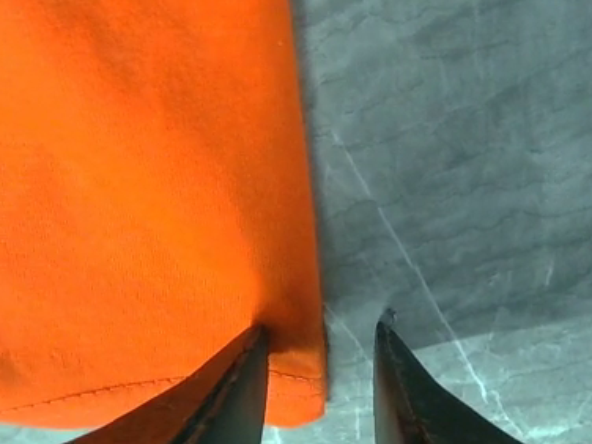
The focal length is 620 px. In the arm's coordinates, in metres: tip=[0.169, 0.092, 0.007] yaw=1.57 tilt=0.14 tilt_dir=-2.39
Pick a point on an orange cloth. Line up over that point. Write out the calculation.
Orange cloth: pixel (70, 203)
Where the gripper would land: (318, 344)
Gap right in the picture ≈ -0.049 m
Gap up in the picture ≈ 0.041 m
Picture right, in the arm's axes = (cos(yaw), sin(yaw)) = (cos(1.57), sin(1.57)) = (0.001, 1.000)
Picture up, in the arm's axes = (-sin(yaw), cos(yaw)) = (-1.000, 0.001)
Move = gap right × picture right + gap up × picture up = -0.049 × (0.001, 1.000) + 0.041 × (-1.000, 0.001) = (-0.041, -0.049) m
Target = tip + move = (0.169, 0.092) + (-0.041, -0.049) = (0.128, 0.043) m
Length of the move = √((-0.041)² + (-0.049)²) = 0.064 m
Lined up to begin with (within 0.02 m)? 0.064 ≥ 0.02, so no
